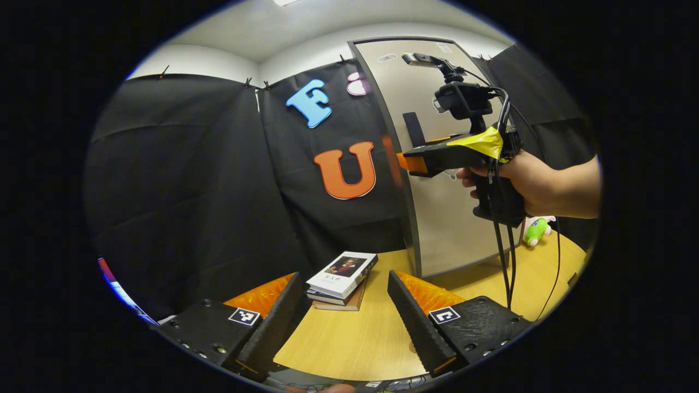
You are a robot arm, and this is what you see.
shallower of the cabinet door at x=436, y=230 and the point at x=432, y=113 ... The point at x=432, y=113
nearest to cam (the point at x=328, y=306|the point at x=410, y=304) ... The point at x=410, y=304
the point at x=337, y=274 distance to camera ... 56 centimeters
